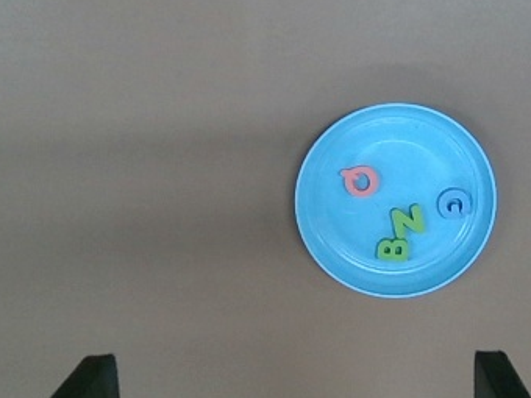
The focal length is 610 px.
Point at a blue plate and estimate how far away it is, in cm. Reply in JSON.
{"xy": [397, 195], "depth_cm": 61.7}
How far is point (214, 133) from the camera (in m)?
0.613
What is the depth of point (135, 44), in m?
0.599
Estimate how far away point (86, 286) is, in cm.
64.3
